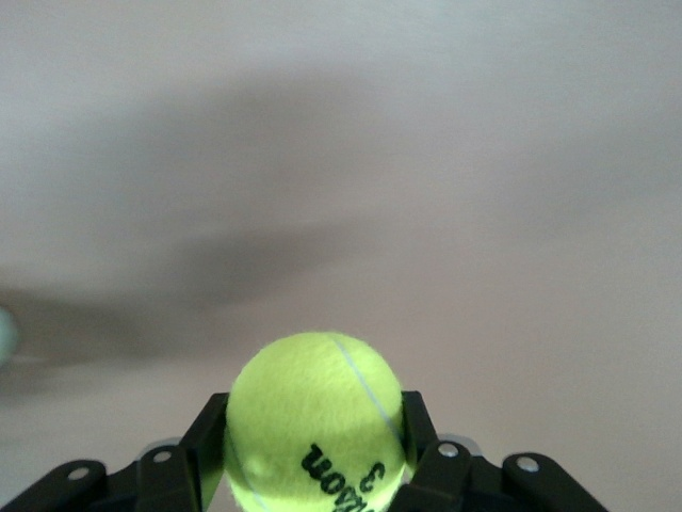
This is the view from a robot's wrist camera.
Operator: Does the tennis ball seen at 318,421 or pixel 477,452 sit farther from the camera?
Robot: Farther: pixel 477,452
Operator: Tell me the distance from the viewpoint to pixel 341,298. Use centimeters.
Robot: It's about 39.1 cm away.
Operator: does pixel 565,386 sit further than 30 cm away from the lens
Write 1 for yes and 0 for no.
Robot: 1
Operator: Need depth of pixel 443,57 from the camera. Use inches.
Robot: That's 11.8 in.
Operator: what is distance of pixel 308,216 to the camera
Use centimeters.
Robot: Its depth is about 35.4 cm.
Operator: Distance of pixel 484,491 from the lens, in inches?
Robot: 4.0 in, roughly.
